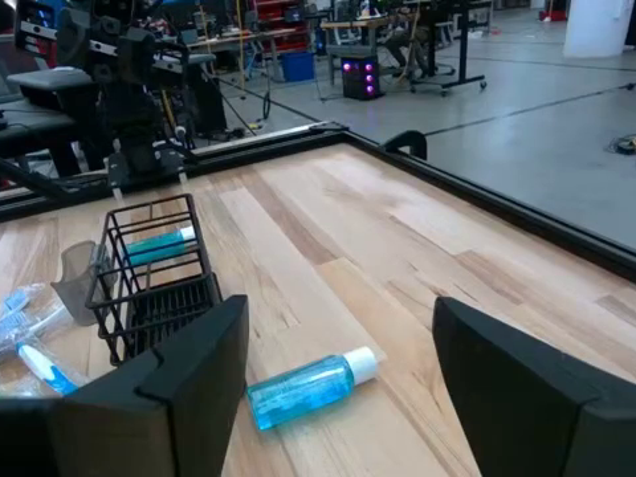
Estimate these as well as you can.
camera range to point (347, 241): 48.5 centimetres
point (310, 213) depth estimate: 56.1 centimetres
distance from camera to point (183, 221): 57.2 centimetres
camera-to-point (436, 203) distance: 55.4 centimetres
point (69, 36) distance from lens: 45.3 centimetres
